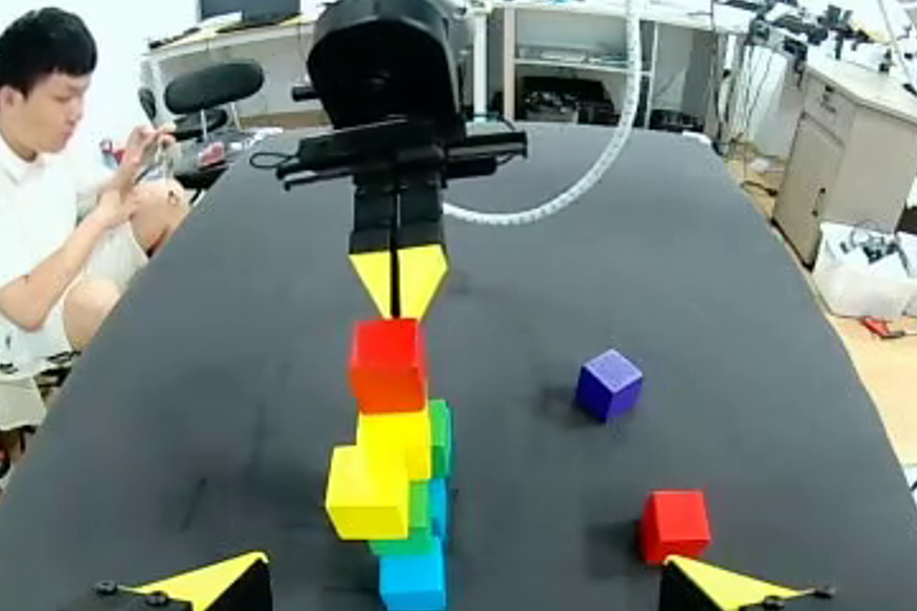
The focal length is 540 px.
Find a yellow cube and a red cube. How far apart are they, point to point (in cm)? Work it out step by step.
Yellow cube: pixel (368, 497), depth ≈ 21.1 cm
Red cube: pixel (383, 357), depth ≈ 22.7 cm
Difference across the image ≈ 5.7 cm
Depth difference = 22.7 - 21.1 = 1.6 cm
Distance = √(difference across the image² + depth difference²) = √(5.7² + 1.6²) = 5.9 cm
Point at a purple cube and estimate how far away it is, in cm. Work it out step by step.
Position in the image: (610, 383)
Edge pixels: (585, 408), (630, 363)
Apparent size = √((630 - 585)² + (408 - 363)²) = 64 px
Physical size ≈ 4.2 cm
Distance = focal length × physical size / apparent size = 540 × 4.2 / 64 = 35.4 cm
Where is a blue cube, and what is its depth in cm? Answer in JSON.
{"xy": [413, 579], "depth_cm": 24.3}
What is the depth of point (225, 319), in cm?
43.2
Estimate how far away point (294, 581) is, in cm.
27.1
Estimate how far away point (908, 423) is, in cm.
124.6
